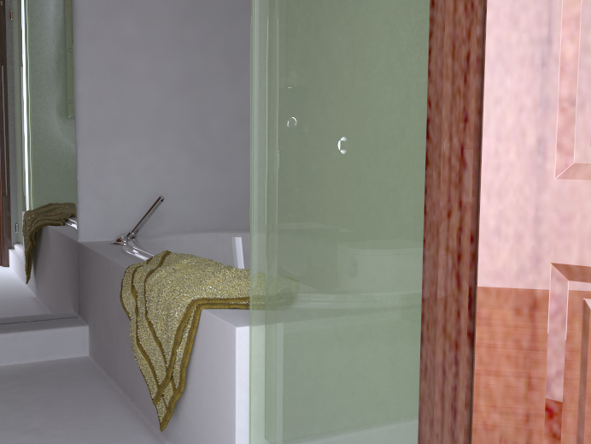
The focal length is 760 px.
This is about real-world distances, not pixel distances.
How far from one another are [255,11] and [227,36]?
192cm

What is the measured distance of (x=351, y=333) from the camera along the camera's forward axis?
1393 mm

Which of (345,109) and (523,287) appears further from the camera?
(345,109)

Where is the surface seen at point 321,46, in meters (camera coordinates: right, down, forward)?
(0.05, -0.34, 1.46)

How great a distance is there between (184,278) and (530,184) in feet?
4.89

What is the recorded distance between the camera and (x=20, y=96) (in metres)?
3.14

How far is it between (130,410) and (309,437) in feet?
3.71

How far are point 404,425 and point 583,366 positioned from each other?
1.70 feet

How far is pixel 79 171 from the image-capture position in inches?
130

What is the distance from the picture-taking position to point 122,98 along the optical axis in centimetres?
334

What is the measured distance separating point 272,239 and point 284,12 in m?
0.49

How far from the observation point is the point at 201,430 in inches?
77.8

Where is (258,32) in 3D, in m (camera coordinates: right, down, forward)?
(-0.08, -0.41, 1.68)

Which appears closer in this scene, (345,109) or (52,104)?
(345,109)

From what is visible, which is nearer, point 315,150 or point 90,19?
point 315,150

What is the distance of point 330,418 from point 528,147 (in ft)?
2.76

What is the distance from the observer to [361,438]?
1.37 meters

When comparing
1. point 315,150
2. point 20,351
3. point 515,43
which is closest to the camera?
point 515,43

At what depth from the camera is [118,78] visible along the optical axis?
131 inches

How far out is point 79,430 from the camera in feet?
7.69

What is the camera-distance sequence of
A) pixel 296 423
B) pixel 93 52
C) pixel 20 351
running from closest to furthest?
1. pixel 296 423
2. pixel 20 351
3. pixel 93 52

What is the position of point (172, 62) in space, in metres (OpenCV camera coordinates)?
(-0.54, -0.71, 3.43)

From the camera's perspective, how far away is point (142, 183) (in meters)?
3.41
